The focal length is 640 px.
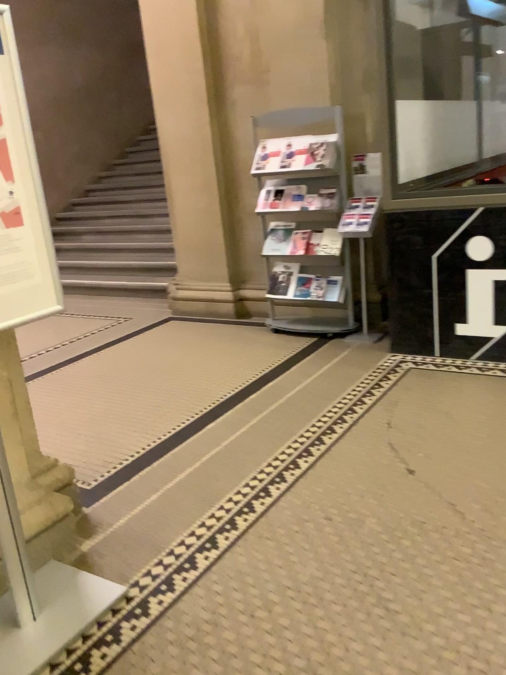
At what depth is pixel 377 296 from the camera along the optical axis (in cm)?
450

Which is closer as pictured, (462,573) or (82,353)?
(462,573)

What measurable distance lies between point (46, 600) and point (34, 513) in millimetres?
290

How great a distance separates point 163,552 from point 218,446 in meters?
0.84

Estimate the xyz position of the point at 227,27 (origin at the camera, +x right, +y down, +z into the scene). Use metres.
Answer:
(-0.20, -2.41, 4.91)

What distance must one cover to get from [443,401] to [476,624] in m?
1.63

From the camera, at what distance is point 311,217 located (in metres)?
4.47

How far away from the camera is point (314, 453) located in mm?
2952

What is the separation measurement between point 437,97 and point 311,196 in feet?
4.37

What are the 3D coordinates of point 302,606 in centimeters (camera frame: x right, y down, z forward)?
(15, 83, 199)

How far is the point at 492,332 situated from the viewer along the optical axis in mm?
3731

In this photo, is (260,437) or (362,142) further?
(362,142)

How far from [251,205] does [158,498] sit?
9.28ft

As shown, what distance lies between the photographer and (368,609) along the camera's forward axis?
1.94 m

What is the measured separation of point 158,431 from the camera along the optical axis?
3357 millimetres

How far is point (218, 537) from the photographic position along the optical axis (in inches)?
94.0

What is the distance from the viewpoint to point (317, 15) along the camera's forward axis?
4.37 meters

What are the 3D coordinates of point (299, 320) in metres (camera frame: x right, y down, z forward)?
(0.35, -0.13, 4.84)

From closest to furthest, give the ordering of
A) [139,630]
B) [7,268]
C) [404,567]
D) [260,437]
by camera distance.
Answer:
[7,268]
[139,630]
[404,567]
[260,437]

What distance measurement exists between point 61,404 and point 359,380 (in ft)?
5.87

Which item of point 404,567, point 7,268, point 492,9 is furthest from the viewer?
point 492,9

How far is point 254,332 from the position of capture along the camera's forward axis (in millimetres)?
4939

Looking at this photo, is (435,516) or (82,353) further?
(82,353)
